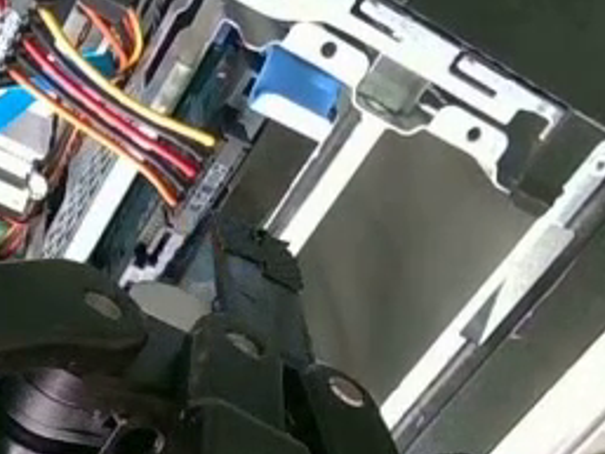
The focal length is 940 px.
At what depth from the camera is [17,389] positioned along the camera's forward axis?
0.338 ft

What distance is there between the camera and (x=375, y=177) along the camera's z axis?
1.085ft

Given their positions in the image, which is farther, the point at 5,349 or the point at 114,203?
the point at 114,203

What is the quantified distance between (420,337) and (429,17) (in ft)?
0.380

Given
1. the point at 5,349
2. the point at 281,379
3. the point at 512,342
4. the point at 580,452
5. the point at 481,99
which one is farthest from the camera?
the point at 580,452

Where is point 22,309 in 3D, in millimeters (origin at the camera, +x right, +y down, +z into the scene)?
(-31, 9, 99)

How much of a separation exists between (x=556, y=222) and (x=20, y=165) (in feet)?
0.701

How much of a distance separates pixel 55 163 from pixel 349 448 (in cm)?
18.4

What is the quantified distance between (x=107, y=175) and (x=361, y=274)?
0.397 ft

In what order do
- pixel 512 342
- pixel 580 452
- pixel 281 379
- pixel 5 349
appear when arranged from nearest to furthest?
pixel 5 349 < pixel 281 379 < pixel 512 342 < pixel 580 452

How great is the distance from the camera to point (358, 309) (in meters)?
0.300

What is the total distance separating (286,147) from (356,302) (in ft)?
0.376

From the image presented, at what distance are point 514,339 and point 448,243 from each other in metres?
0.062

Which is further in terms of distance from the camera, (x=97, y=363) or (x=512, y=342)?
(x=512, y=342)

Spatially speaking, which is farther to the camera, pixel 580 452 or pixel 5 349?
pixel 580 452

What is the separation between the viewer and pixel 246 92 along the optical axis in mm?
192

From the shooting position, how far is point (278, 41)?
182 mm

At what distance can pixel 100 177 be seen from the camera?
226 millimetres

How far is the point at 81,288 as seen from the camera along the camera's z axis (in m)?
0.110

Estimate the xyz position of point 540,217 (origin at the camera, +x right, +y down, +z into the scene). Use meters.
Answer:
(0.047, -0.001, 0.199)

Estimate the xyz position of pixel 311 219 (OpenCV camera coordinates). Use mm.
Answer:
(2, -1, 205)

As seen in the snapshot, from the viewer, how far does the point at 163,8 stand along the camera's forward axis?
244mm

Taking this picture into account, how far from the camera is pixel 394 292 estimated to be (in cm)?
28.4
